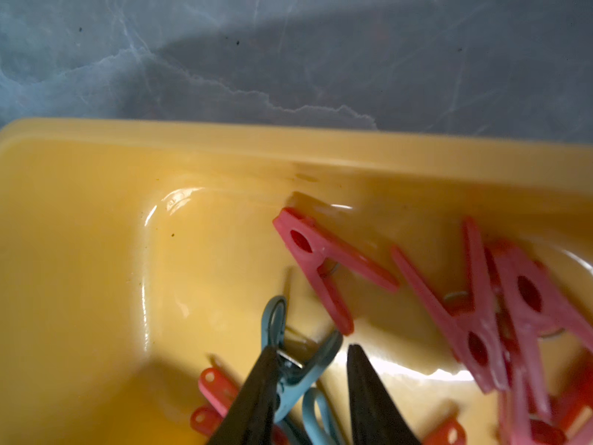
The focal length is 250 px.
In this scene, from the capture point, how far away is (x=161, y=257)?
145 millimetres

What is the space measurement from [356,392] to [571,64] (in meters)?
0.120

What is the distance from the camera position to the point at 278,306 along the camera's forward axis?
0.382 ft

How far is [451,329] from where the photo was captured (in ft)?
0.284

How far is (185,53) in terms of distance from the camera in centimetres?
13.1

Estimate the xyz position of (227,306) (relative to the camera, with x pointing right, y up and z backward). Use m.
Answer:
(-0.036, -0.041, -0.134)

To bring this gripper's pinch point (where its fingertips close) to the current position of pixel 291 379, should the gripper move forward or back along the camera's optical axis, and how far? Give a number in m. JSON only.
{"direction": "back", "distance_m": 0.021}

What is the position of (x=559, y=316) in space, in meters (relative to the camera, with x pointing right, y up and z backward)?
(0.083, -0.028, -0.076)

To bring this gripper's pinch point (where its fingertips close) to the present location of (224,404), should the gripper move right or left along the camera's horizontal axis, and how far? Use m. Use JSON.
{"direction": "left", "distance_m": 0.040}

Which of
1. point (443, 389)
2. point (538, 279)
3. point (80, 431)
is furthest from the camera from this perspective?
point (80, 431)

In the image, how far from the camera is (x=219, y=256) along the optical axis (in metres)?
0.131

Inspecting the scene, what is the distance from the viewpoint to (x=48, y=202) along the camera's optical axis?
0.095m

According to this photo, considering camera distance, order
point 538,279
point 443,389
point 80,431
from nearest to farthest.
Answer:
point 538,279, point 443,389, point 80,431

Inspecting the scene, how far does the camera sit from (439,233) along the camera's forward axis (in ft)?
0.303

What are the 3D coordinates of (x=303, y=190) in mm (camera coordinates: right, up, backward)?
(3, 13, -108)

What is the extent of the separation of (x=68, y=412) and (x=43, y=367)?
2.5 cm

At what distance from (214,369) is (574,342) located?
156 mm

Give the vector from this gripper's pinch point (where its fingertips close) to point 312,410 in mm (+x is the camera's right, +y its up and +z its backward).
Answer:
(0, 4, 32)

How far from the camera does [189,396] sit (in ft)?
0.490

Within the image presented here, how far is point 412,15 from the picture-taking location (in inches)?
3.62

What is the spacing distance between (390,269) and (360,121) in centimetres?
5.9

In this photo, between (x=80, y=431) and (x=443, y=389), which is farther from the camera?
(x=80, y=431)

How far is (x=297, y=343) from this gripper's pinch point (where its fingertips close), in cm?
2.5

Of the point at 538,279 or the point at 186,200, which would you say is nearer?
the point at 538,279

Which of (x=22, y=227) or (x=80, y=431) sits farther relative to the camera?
(x=80, y=431)

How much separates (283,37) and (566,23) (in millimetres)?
102

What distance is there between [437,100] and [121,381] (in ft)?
0.662
